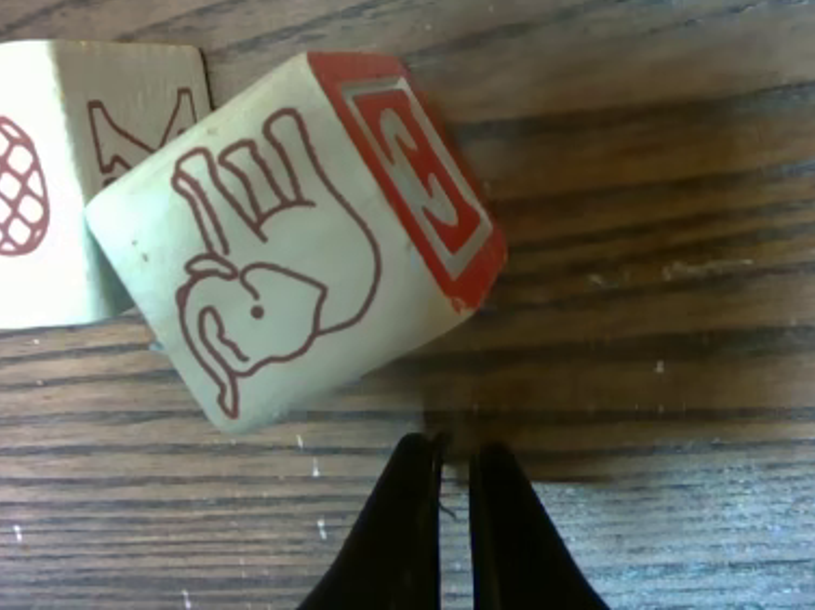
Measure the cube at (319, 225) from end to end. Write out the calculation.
Physical size ≈ 3.8 cm
Edge pixels: (153, 327), (446, 148)
Size in the image = √((446 − 153)² + (327 − 148)²) = 343 px
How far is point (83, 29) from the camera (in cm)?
10.1
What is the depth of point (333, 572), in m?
0.062
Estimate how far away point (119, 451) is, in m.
0.116
